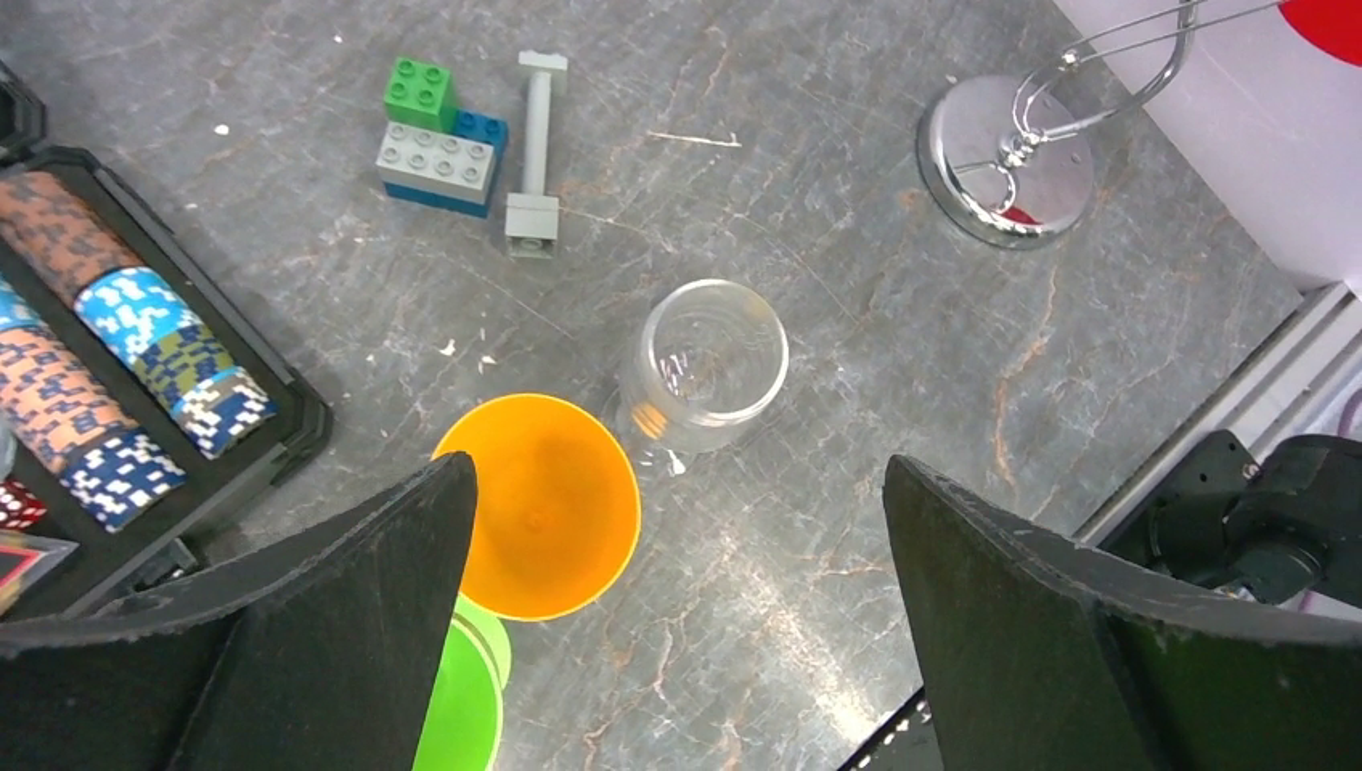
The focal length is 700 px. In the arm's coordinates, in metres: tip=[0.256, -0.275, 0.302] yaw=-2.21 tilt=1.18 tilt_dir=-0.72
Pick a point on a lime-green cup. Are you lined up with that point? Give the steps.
Lime-green cup: pixel (461, 731)
Where the gripper would land if it went straight down: (625, 527)
Gap right in the image ≈ -0.056 m
Gap up in the image ≈ -0.072 m
Image right, in the arm's axes = (cos(yaw), sin(yaw)) = (cos(-2.21), sin(-2.21)) = (-0.597, -0.803)
Image up, in the arm's axes = (-sin(yaw), cos(yaw)) = (0.803, -0.597)
Move = gap right × image right + gap up × image up = -0.056 × (-0.597, -0.803) + (-0.072) × (0.803, -0.597) = (-0.024, 0.088) m
Goal = tip + move = (0.256, -0.275) + (-0.024, 0.088) = (0.232, -0.187) m
Length of the move = √((-0.024)² + 0.088²) = 0.091 m
Lined up (within 0.02 m)? 0.091 ≥ 0.02, so no
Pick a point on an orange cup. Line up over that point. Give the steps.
Orange cup: pixel (559, 513)
Where the gripper would land if it went straight down: (625, 527)
Gap right in the image ≈ -0.025 m
Gap up in the image ≈ 0.007 m
Image right, in the arm's axes = (cos(yaw), sin(yaw)) = (cos(-2.21), sin(-2.21)) = (-0.597, -0.803)
Image up, in the arm's axes = (-sin(yaw), cos(yaw)) = (0.803, -0.597)
Move = gap right × image right + gap up × image up = -0.025 × (-0.597, -0.803) + 0.007 × (0.803, -0.597) = (0.021, 0.016) m
Goal = tip + move = (0.256, -0.275) + (0.021, 0.016) = (0.277, -0.259) m
Length of the move = √(0.021² + 0.016²) = 0.026 m
Lined up to begin with (within 0.02 m)? 0.026 ≥ 0.02, so no
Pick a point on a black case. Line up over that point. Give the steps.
Black case: pixel (97, 574)
Where the gripper would land if it went straight down: (625, 527)
Gap right in the image ≈ -0.239 m
Gap up in the image ≈ -0.015 m
Image right, in the arm's axes = (cos(yaw), sin(yaw)) = (cos(-2.21), sin(-2.21)) = (-0.597, -0.803)
Image up, in the arm's axes = (-sin(yaw), cos(yaw)) = (0.803, -0.597)
Move = gap right × image right + gap up × image up = -0.239 × (-0.597, -0.803) + (-0.015) × (0.803, -0.597) = (0.131, 0.201) m
Goal = tip + move = (0.256, -0.275) + (0.131, 0.201) = (0.387, -0.074) m
Length of the move = √(0.131² + 0.201²) = 0.240 m
Lined up to begin with (within 0.02 m)? 0.240 ≥ 0.02, so no
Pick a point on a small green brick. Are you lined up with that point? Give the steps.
Small green brick: pixel (418, 97)
Where the gripper would land if it went straight down: (625, 527)
Gap right in the image ≈ -0.118 m
Gap up in the image ≈ 0.255 m
Image right, in the arm's axes = (cos(yaw), sin(yaw)) = (cos(-2.21), sin(-2.21)) = (-0.597, -0.803)
Image up, in the arm's axes = (-sin(yaw), cos(yaw)) = (0.803, -0.597)
Move = gap right × image right + gap up × image up = -0.118 × (-0.597, -0.803) + 0.255 × (0.803, -0.597) = (0.275, -0.057) m
Goal = tip + move = (0.256, -0.275) + (0.275, -0.057) = (0.531, -0.332) m
Length of the move = √(0.275² + (-0.057)²) = 0.281 m
Lined up (within 0.02 m)? 0.281 ≥ 0.02, so no
